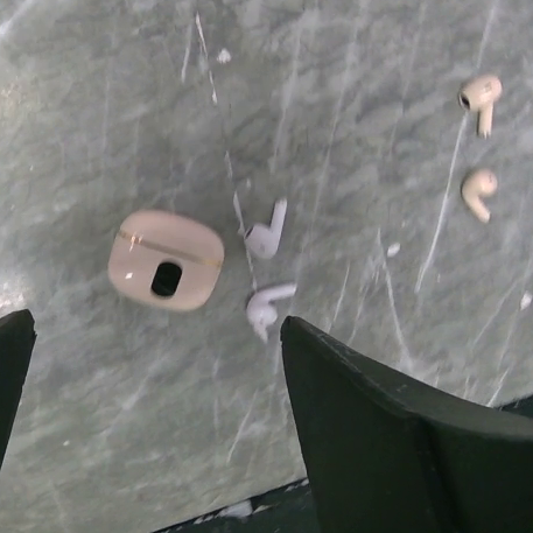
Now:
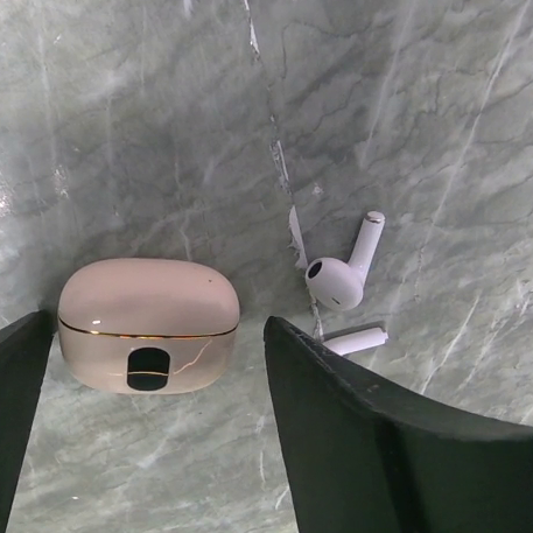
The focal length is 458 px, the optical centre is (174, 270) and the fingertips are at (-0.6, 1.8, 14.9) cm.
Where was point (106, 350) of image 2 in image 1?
[143, 261]
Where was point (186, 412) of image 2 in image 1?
[163, 351]
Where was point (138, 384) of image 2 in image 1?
[156, 292]
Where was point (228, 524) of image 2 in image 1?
[188, 483]
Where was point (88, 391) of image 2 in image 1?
[95, 325]
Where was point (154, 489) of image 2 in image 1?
[132, 435]
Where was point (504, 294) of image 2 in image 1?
[363, 266]
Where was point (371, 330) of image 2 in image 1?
[286, 284]
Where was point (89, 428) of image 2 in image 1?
[89, 364]
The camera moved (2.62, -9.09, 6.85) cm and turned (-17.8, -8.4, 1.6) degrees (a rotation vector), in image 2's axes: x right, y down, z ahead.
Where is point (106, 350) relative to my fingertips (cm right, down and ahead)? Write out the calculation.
Match in image 1: (143, 261)
Lens distortion: small
Corrected for the turn = (143, 261) rotated by (17.8, 8.4, -1.6) degrees = (209, 113)
Parallax in y = 113 - 350 = -237 px
Pixels from centre = 113 - 270 = -157 px
Depth = (focal length * move down - pixels from centre * move ahead) / parallax = (458 * (-9.09) - (-157) * 6.85) / (-237) = (-4163.22 - (-1075.45)) / (-237) = -3087.77 / (-237) = 13.0 cm
Right of the camera = (x - centre x) * depth / focal length = (106 - 174) * 13.0 / 458 = -1.9 cm
Down from the camera = (y - centre y) * depth / focal length = (350 - 270) * 13.0 / 458 = 2.3 cm
From the fingertips = (right, down, depth) - fingertips = (-1.9, 2.3, 13.0) - (-0.6, 1.8, 14.9) = (-1.3, 0.5, -1.9) cm
Between the fingers? maybe
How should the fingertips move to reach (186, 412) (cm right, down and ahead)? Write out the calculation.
Match in image 1: (163, 351)
Lens distortion: small
Corrected for the turn = (163, 351) rotated by (17.8, 8.4, -1.6) degrees = (231, 207)
Parallax in y = 207 - 412 = -205 px
Pixels from centre = 207 - 270 = -63 px
Depth = (focal length * move down - pixels from centre * move ahead) / parallax = (458 * (-9.09) - (-63) * 6.85) / (-205) = (-4163.22 - (-431.55)) / (-205) = -3731.67 / (-205) = 18.2 cm
Right of the camera = (x - centre x) * depth / focal length = (186 - 174) * 18.2 / 458 = 0.5 cm
Down from the camera = (y - centre y) * depth / focal length = (412 - 270) * 18.2 / 458 = 5.6 cm
From the fingertips = (right, down, depth) - fingertips = (0.5, 5.6, 18.2) - (-0.6, 1.8, 14.9) = (1.1, 3.8, 3.3) cm
Between the fingers? no
